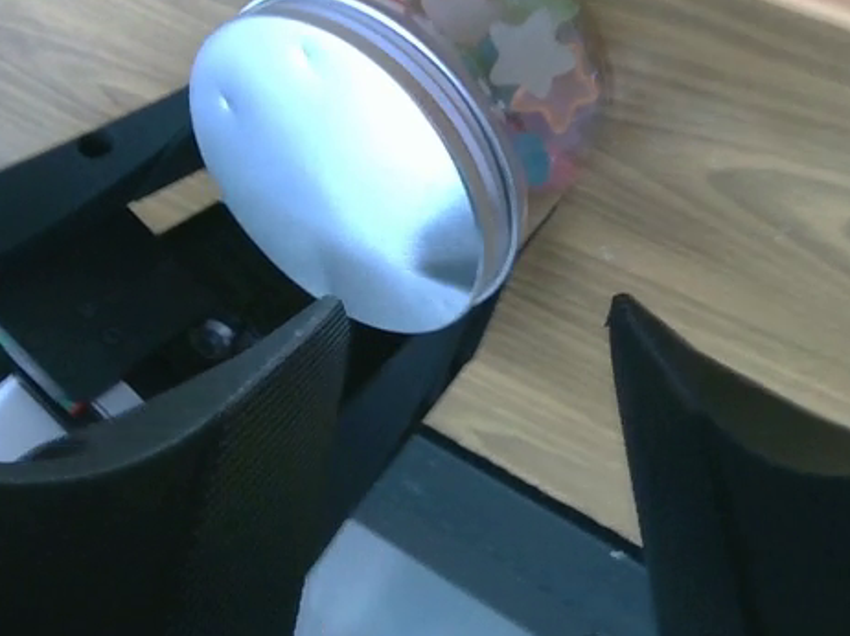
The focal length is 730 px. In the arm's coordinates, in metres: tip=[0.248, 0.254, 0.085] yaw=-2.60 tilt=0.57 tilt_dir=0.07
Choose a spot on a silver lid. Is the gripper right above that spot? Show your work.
Silver lid: at (357, 157)
Going straight down, the gripper lands at: (610, 151)
Gap right in the picture ≈ -0.028 m
Gap up in the picture ≈ 0.026 m
Picture right, in the arm's axes = (cos(yaw), sin(yaw)) = (cos(-2.60), sin(-2.60)) = (-0.857, -0.516)
Picture up, in the arm's axes = (-sin(yaw), cos(yaw)) = (0.516, -0.857)
Move = gap right × picture right + gap up × picture up = -0.028 × (-0.857, -0.516) + 0.026 × (0.516, -0.857) = (0.037, -0.008) m
Target = tip + move = (0.248, 0.254) + (0.037, -0.008) = (0.285, 0.246) m
Distance to move = √(0.037² + (-0.008)²) = 0.038 m
Lined up (within 0.02 m)? 0.038 ≥ 0.02, so no
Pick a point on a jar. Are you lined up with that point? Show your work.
Jar: at (394, 118)
Going straight down, the gripper lands at: (610, 151)
Gap right in the picture ≈ -0.018 m
Gap up in the picture ≈ 0.038 m
Picture right, in the arm's axes = (cos(yaw), sin(yaw)) = (cos(-2.60), sin(-2.60)) = (-0.857, -0.516)
Picture up, in the arm's axes = (-sin(yaw), cos(yaw)) = (0.516, -0.857)
Move = gap right × picture right + gap up × picture up = -0.018 × (-0.857, -0.516) + 0.038 × (0.516, -0.857) = (0.035, -0.023) m
Target = tip + move = (0.248, 0.254) + (0.035, -0.023) = (0.283, 0.231) m
Distance to move = √(0.035² + (-0.023)²) = 0.042 m
Lined up (within 0.02 m)? 0.042 ≥ 0.02, so no
